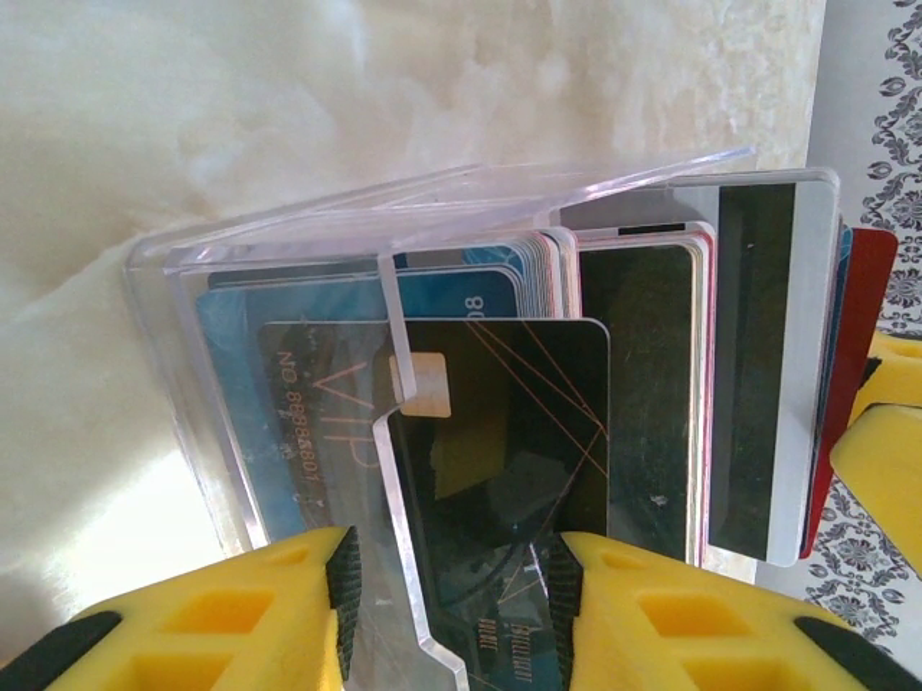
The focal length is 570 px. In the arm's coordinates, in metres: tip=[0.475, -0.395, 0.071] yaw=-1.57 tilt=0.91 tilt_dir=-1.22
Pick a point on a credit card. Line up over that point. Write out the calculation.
Credit card: at (504, 474)
Going straight down, the gripper lands at: (456, 557)
Error right in the image ≈ 0.002 m
Error up in the image ≈ 0.016 m
Image right, in the arm's axes = (cos(yaw), sin(yaw)) = (cos(-1.57), sin(-1.57)) = (0.001, -1.000)
Image up, in the arm's axes = (-sin(yaw), cos(yaw)) = (1.000, 0.001)
Move = error right · image right + error up · image up = 0.002 · (0.001, -1.000) + 0.016 · (1.000, 0.001) = (0.016, -0.002) m
Target = tip + move = (0.475, -0.395) + (0.016, -0.002) = (0.491, -0.397) m
Distance to move = √(0.016² + (-0.002)²) = 0.016 m
Lined up before the move (within 0.02 m)? 0.016 < 0.02, so yes
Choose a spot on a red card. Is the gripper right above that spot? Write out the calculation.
Red card: at (872, 245)
Going straight down, the gripper lands at: (456, 557)
Error right in the image ≈ 0.075 m
Error up in the image ≈ 0.051 m
Image right, in the arm's axes = (cos(yaw), sin(yaw)) = (cos(-1.57), sin(-1.57)) = (0.001, -1.000)
Image up, in the arm's axes = (-sin(yaw), cos(yaw)) = (1.000, 0.001)
Move = error right · image right + error up · image up = 0.075 · (0.001, -1.000) + 0.051 · (1.000, 0.001) = (0.051, -0.075) m
Target = tip + move = (0.475, -0.395) + (0.051, -0.075) = (0.526, -0.470) m
Distance to move = √(0.051² + (-0.075)²) = 0.091 m
Lined up (within 0.02 m)? 0.091 ≥ 0.02, so no
